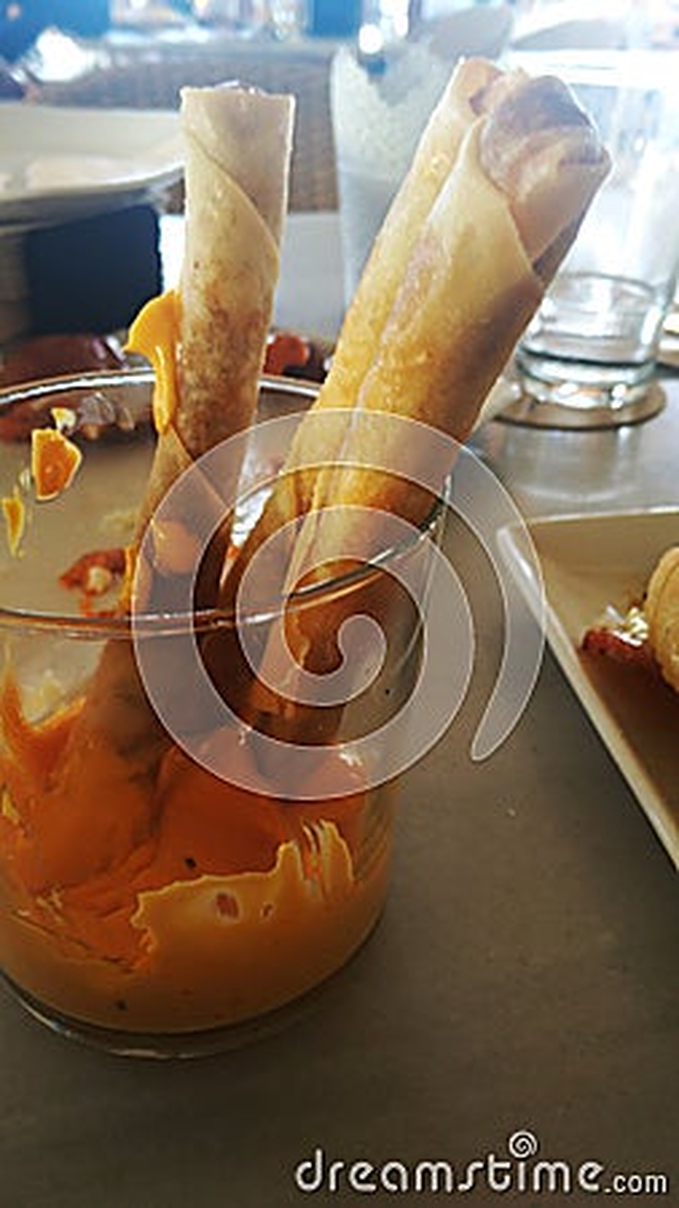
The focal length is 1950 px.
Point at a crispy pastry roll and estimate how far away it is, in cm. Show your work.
Pixel: (194, 377)
Endpoints: (76, 828), (258, 92)
Apparent span = sqrt((258 - 76)**2 + (828 - 92)**2) = 758 px
Real span ~ 12.0 cm
Distance = focal length * real span / apparent span = 1950 * 12.0 / 758 = 30.9 cm
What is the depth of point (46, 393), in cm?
37.3
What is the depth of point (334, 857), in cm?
33.5
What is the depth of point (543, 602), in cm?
43.7
